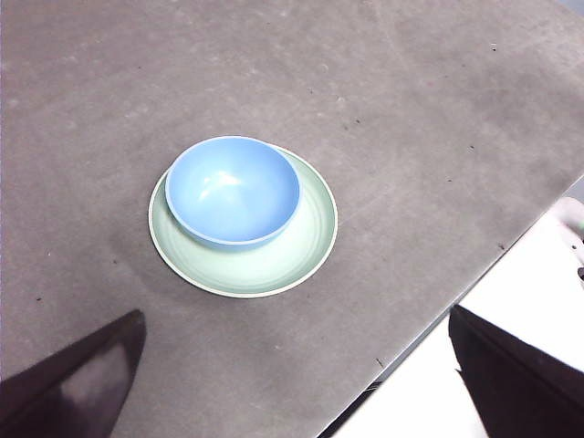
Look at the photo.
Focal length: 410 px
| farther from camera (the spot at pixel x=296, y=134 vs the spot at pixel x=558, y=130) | The spot at pixel x=558, y=130 |
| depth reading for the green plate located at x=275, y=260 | 44 centimetres |
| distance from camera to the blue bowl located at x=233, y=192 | 48 centimetres |
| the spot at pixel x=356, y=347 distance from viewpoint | 41 centimetres |
